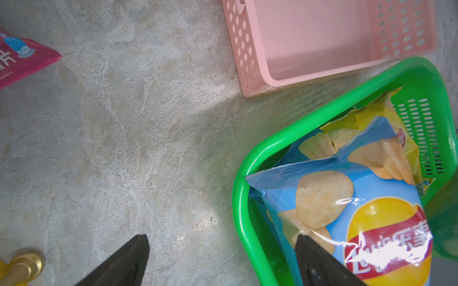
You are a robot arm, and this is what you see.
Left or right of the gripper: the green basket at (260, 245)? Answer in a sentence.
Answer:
Compared with the jaws, the green basket at (260, 245) is off to the right.
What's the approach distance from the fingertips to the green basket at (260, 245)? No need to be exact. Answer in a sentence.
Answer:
Along where the gripper points, the separation between its tips and the green basket at (260, 245) is 0.04 m.
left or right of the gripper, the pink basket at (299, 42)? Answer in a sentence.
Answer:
Horizontally, the pink basket at (299, 42) is offset from the gripper to the right.
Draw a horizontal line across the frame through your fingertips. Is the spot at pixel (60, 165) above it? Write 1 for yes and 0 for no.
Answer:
1.
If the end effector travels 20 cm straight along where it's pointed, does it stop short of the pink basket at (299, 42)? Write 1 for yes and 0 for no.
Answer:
1
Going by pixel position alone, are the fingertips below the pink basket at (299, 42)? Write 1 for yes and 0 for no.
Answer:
1.
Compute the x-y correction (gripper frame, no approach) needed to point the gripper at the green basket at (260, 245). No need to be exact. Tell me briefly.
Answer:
The gripper should go 0.04 m right and 0.07 m down.
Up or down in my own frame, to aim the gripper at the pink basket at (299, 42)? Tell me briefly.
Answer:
Go up.
